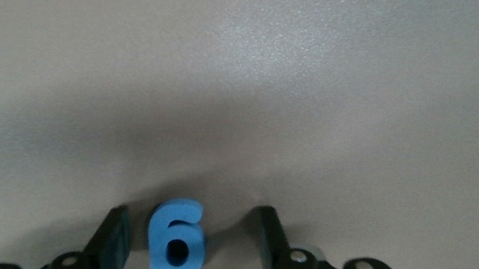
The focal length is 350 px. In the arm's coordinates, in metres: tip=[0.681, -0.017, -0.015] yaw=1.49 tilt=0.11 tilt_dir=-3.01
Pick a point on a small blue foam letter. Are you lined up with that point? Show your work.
Small blue foam letter: at (175, 232)
Where the gripper would land: (193, 221)
Gap right in the image ≈ -0.005 m
Gap up in the image ≈ 0.004 m
Image right, in the arm's axes = (cos(yaw), sin(yaw)) = (cos(1.49), sin(1.49)) = (0.081, 0.997)
Image up, in the arm's axes = (-sin(yaw), cos(yaw)) = (-0.997, 0.081)
Move = gap right × image right + gap up × image up = -0.005 × (0.081, 0.997) + 0.004 × (-0.997, 0.081) = (-0.004, -0.005) m
New position = tip + move = (0.681, -0.017) + (-0.004, -0.005) = (0.677, -0.022) m
Length of the move = √((-0.004)² + (-0.005)²) = 0.006 m
Lined up (within 0.02 m)? 0.006 < 0.02, so yes
